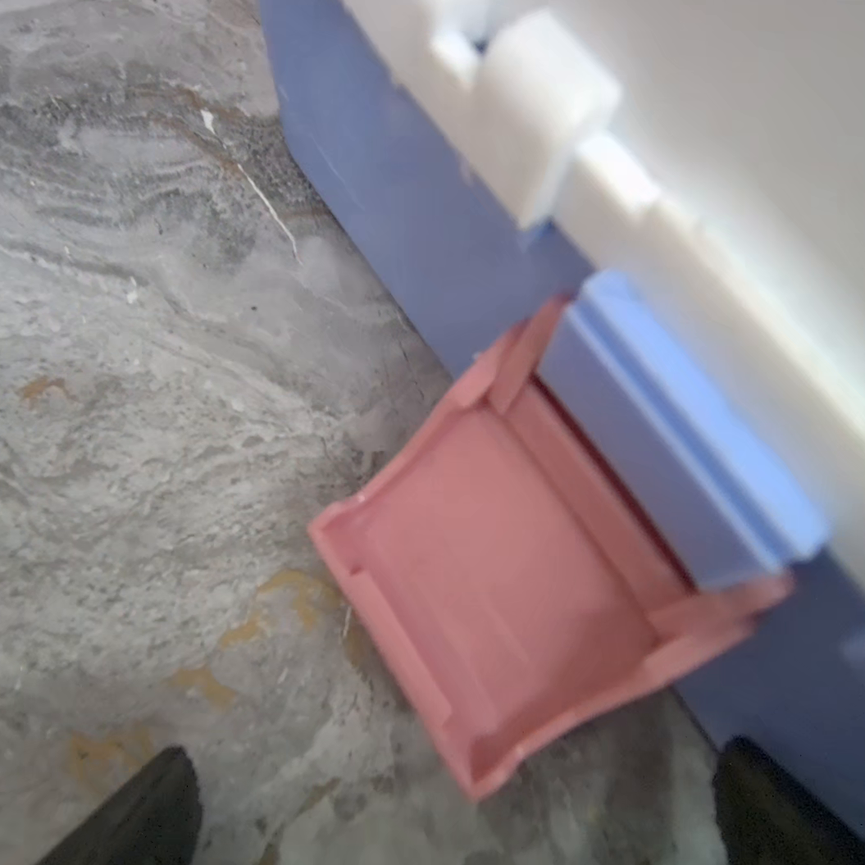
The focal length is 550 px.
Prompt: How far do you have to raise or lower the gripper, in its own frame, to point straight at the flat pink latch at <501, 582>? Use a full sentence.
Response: The up/down move of the end effector in its own frame that lines it up with the flat pink latch at <501, 582> is 3 cm up.

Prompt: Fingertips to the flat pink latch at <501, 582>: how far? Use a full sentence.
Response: Right now, the flat pink latch at <501, 582> is 4 cm from the gripper tips.

